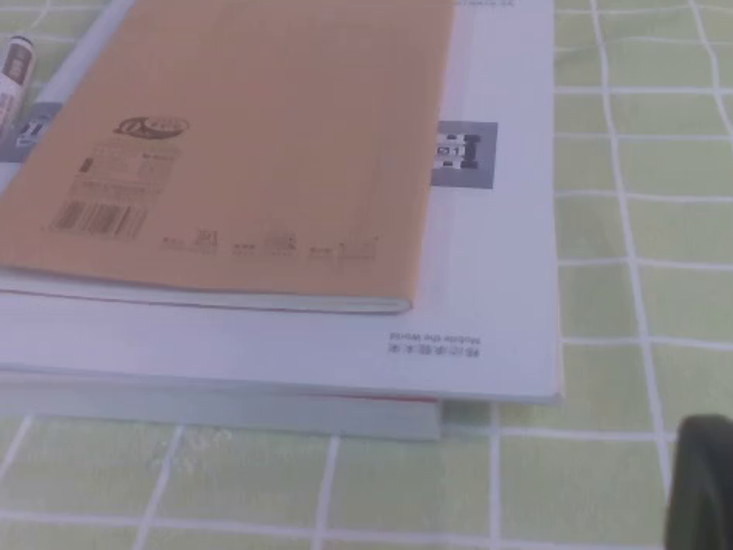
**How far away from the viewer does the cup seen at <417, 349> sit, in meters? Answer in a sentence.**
The camera can't see the cup from here.

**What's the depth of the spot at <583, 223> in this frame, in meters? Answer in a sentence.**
It's roughly 0.351m from the lens.

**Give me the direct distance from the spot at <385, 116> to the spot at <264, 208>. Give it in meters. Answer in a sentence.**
It's about 0.069m.

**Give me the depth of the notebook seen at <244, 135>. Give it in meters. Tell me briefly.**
About 0.355m.

